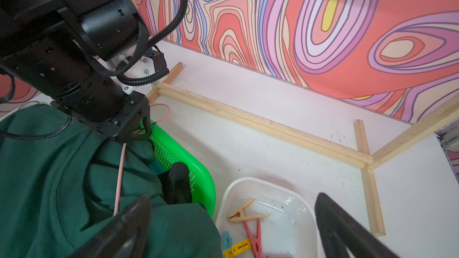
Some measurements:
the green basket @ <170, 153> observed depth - 31.6 centimeters
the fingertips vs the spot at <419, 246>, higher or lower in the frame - higher
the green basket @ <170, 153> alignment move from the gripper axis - 12.5 centimeters to the left, 12.6 centimeters down
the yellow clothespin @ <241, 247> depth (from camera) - 29.6 centimeters
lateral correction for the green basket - 12.5 centimeters to the left
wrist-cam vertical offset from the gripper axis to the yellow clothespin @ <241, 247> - 24.9 centimeters down
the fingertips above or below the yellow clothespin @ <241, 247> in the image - above
